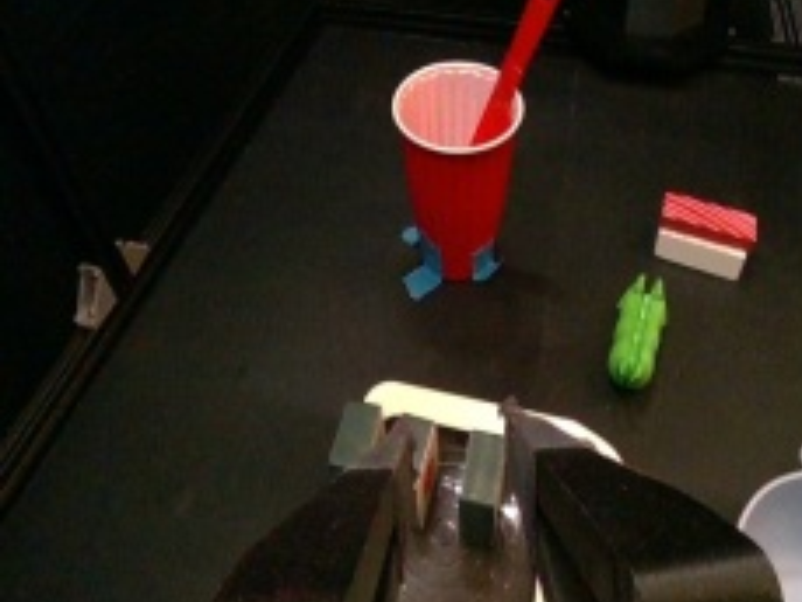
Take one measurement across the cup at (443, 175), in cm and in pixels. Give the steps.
Real span ≈ 7.8 cm
Endpoints: (407, 181), (508, 165)
Apparent span = √((508 - 407)² + (181 - 165)²) = 102 px
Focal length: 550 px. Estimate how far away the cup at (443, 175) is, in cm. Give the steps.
Distance = focal length × real span / apparent span = 550 × 7.8 / 102 = 42.1 cm
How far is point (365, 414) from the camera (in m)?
0.334
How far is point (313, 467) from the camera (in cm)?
39.3
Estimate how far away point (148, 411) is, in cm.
42.2
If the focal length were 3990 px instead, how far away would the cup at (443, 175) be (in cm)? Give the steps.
Distance = focal length × real span / apparent span = 3990 × 7.8 / 102 = 305.1 cm
